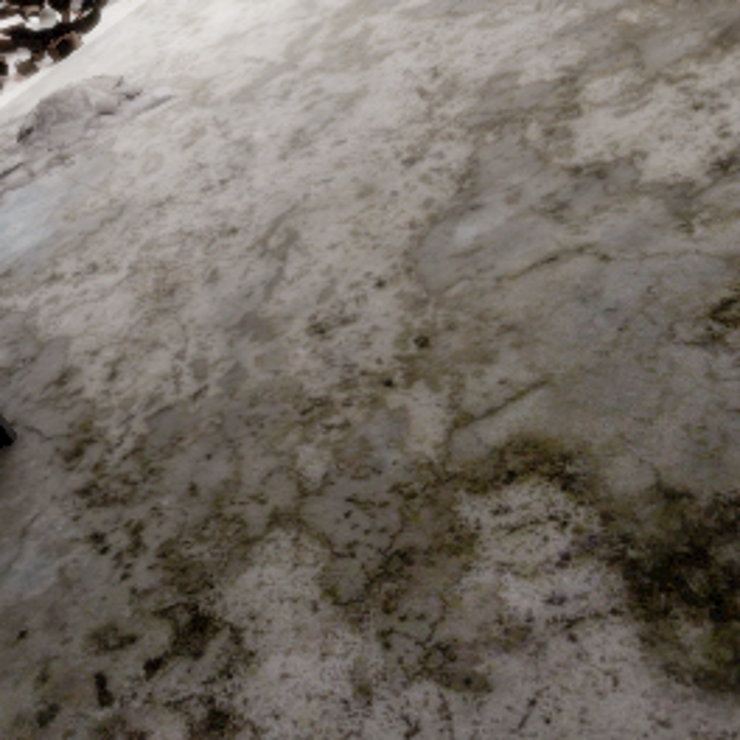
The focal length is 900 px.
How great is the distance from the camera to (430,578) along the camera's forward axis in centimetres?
183

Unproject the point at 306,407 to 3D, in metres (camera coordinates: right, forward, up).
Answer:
(-0.17, 2.46, -0.12)

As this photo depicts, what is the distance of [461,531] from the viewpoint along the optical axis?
1.91m

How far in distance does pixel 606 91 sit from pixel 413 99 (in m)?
0.86

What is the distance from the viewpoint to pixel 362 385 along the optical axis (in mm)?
2454

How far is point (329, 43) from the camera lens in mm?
4752

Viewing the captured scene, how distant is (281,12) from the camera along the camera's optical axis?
548cm

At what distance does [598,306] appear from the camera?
2.35 m

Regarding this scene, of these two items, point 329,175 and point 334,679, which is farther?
point 329,175

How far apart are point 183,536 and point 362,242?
4.14ft

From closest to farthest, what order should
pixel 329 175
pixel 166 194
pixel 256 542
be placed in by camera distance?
1. pixel 256 542
2. pixel 329 175
3. pixel 166 194

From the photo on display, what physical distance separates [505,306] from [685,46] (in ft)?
4.59

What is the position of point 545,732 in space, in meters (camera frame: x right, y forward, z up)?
(0.30, 1.47, -0.63)

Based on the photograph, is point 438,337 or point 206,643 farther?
point 438,337

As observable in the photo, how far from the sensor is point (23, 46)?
22.4ft

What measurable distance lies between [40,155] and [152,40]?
140cm

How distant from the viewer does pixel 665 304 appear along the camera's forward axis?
226cm

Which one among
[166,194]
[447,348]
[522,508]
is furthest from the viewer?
[166,194]

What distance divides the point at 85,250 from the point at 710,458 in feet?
9.45

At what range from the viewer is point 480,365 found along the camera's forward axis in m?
2.34

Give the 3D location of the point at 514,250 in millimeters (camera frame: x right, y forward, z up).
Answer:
(416, 2698, 320)

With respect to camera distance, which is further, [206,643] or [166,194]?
[166,194]

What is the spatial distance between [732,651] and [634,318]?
39.0 inches
